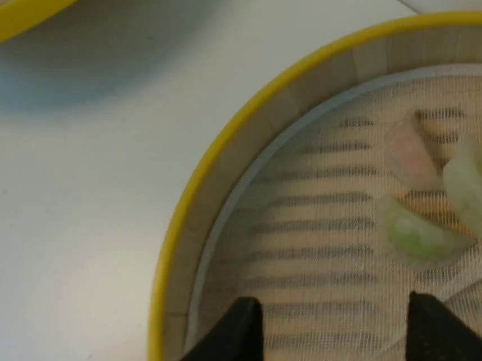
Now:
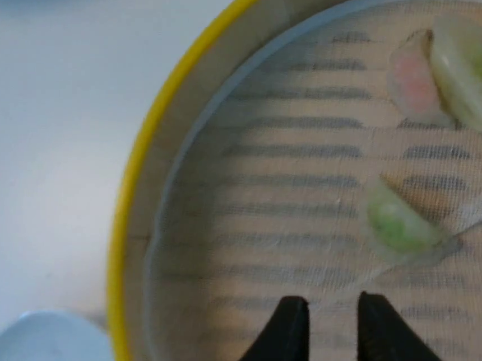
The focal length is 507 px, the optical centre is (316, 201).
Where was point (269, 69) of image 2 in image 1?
[284, 156]
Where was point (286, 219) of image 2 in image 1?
[315, 288]
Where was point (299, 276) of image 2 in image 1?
[334, 341]
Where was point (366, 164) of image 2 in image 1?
[382, 228]
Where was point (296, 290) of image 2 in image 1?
[337, 356]
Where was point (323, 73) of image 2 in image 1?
[332, 153]
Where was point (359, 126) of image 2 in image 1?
[371, 195]
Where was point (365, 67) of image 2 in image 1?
[368, 143]
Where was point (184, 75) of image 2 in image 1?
[211, 170]
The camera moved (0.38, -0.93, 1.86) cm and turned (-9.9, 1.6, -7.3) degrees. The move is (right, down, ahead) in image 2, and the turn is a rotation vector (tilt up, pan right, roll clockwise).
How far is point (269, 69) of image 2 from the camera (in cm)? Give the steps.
In image 1: (284, 156)
Lens distortion: small
With the camera's turn undone = (284, 156) rotated by (9.9, -1.6, 7.3) degrees = (280, 61)
Shift in x = 280 − 269 = 11 px
Pixels from centre = 280 − 316 = -36 px
Depth = (focal length × move right − pixels from centre × move ahead) / shift = (507 × 0.38 − (-36) × 1.86) / 11 = (192.66 − (-66.96)) / 11 = 259.62 / 11 = 23.6 cm
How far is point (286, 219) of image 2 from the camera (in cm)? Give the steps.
In image 1: (315, 288)
Lens distortion: small
With the camera's turn undone = (315, 288) rotated by (9.9, -1.6, 7.3) degrees = (296, 198)
Shift in y = 198 − 219 = -21 px
Pixels from centre = 198 − 201 = -3 px
Depth = (focal length × move down − pixels from centre × move ahead) / shift = (507 × (-0.93) − (-3) × 1.86) / (-21) = (-471.51 − (-5.58)) / (-21) = -465.93 / (-21) = 22.2 cm
